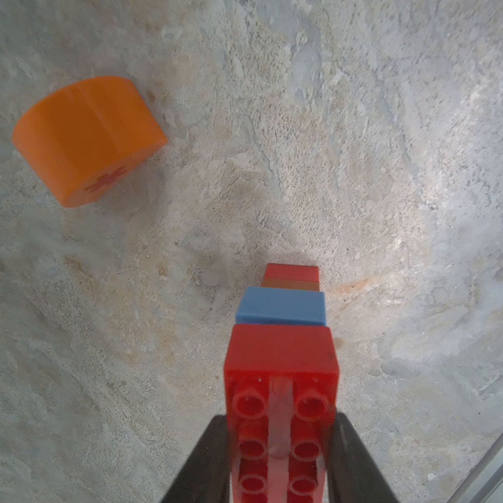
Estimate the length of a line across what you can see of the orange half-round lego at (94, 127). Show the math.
Actual span ≈ 5.5 cm
Opposite edges: (37, 174), (138, 93)
Span in pixels = √((138 - 37)² + (174 - 93)²) = 129 px
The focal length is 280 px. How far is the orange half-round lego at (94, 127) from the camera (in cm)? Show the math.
Depth = focal length · actual span / span in pixels = 280 · 5.5 / 129 = 11.9 cm
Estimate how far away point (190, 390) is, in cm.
21.5
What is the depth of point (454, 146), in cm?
13.3
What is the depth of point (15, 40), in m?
0.13
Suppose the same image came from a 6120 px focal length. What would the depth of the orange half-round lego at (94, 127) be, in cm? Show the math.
Depth = focal length · actual span / span in pixels = 6120 · 5.5 / 129 = 260.9 cm
